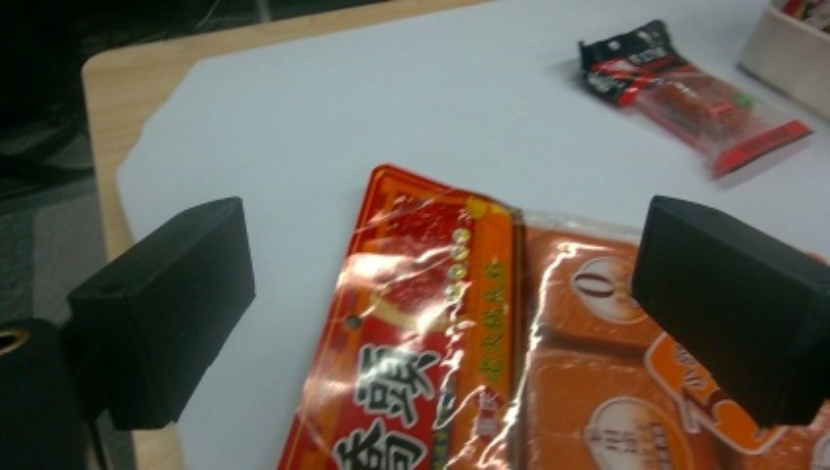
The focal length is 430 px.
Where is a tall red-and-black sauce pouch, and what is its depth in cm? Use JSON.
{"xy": [408, 406], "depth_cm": 16.7}
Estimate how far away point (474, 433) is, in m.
0.16
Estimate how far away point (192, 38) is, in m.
0.38
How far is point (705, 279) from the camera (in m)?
0.07
